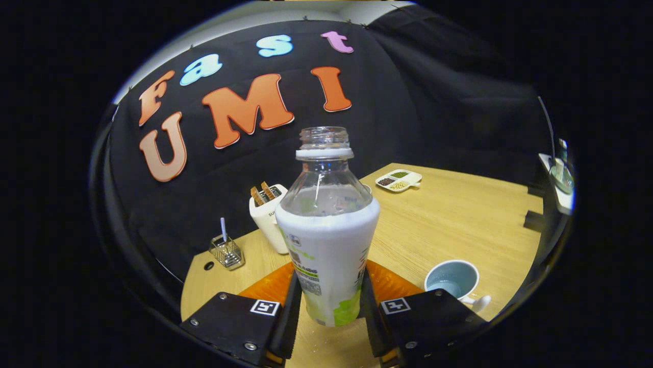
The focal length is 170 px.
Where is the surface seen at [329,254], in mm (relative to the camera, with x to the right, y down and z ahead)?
(0, 36, 78)

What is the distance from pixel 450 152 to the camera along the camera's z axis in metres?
0.843

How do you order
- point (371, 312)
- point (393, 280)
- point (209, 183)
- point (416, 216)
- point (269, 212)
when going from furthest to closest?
point (209, 183)
point (416, 216)
point (269, 212)
point (393, 280)
point (371, 312)

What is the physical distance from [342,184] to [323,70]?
851mm

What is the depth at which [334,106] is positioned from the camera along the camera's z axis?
0.688 metres

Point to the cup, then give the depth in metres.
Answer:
[452, 278], 0.163 metres

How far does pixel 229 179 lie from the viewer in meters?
0.553

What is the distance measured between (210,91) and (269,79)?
26.0 cm

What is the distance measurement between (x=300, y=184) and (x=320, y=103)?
0.720 metres

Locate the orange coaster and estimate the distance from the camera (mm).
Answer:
(390, 281), 95 mm

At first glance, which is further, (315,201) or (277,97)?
(277,97)

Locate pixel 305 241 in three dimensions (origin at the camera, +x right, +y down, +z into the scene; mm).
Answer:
(-12, 28, 76)

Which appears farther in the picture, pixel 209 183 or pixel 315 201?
pixel 209 183

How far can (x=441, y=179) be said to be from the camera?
54.6cm

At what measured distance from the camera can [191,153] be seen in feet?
1.502

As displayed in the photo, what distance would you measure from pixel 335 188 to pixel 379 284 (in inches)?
3.17

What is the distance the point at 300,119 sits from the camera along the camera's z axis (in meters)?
0.631

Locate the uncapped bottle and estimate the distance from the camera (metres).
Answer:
[329,240], 0.074 metres

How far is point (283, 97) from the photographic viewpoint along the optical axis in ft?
1.877

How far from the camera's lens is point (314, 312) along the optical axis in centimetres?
11.6
